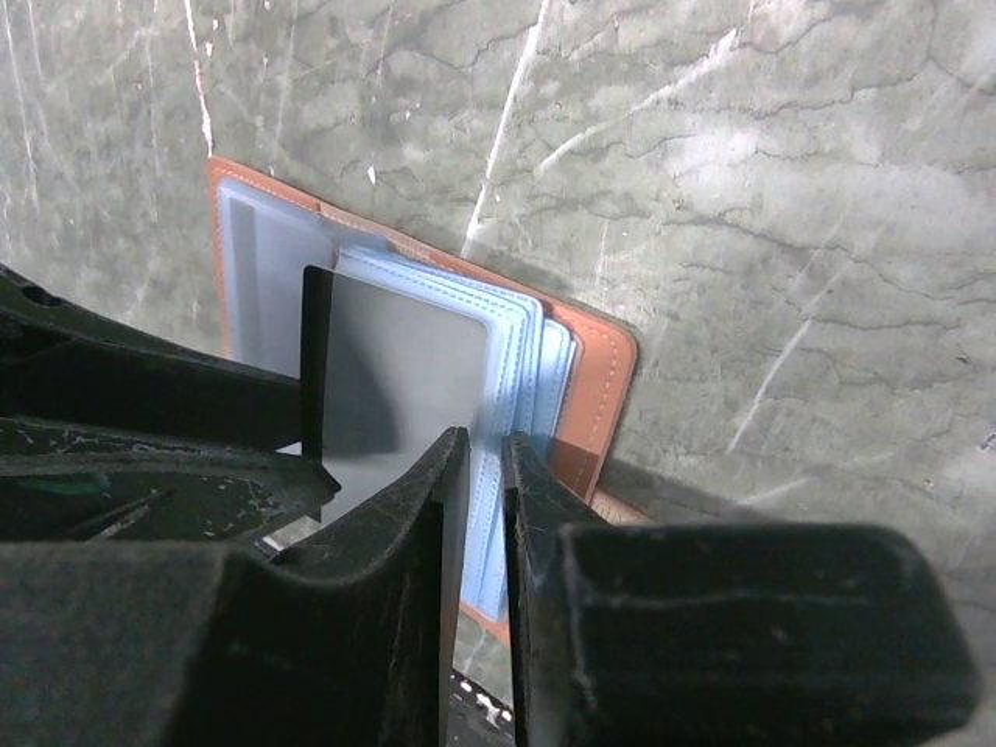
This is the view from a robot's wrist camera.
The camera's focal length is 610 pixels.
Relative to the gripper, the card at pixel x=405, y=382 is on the left.
